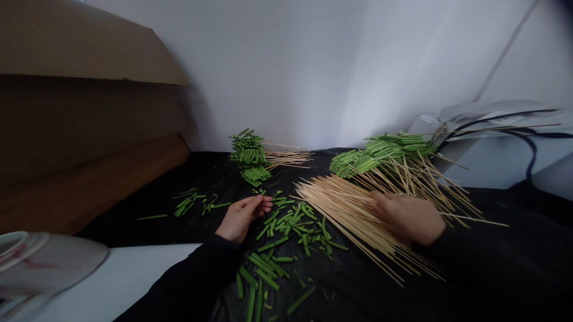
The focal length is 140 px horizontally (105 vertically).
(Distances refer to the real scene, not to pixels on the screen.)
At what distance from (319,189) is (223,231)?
0.896 feet

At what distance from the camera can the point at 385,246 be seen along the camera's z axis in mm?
265

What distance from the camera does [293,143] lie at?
0.619 m

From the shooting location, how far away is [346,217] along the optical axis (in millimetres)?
326

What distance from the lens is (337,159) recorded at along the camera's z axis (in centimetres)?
46.0

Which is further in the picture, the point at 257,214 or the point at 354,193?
the point at 354,193

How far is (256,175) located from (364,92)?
52.6cm

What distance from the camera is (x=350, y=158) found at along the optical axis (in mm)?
438

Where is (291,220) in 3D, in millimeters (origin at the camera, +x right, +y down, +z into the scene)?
(-1, 175, 322)

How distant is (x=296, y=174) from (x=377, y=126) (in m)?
0.425

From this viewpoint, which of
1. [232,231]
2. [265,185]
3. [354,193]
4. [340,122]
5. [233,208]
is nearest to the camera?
[232,231]

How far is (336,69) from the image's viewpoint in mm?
435

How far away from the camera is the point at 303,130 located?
58.4 cm

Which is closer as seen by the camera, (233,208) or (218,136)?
(233,208)

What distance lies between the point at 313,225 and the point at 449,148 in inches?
17.28

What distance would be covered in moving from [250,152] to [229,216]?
0.251 m

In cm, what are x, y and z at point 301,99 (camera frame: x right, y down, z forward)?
(3.4, -30.0, 49.9)

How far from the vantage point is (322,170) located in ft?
1.674

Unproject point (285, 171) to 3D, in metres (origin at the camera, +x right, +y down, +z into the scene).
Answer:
(-0.023, 0.039, 0.518)

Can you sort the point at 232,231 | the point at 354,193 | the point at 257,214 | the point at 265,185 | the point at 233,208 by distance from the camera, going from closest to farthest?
the point at 232,231 < the point at 233,208 < the point at 257,214 < the point at 354,193 < the point at 265,185

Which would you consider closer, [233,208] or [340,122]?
[233,208]

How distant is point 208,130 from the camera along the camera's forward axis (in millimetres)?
552

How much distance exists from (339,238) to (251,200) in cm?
20.9
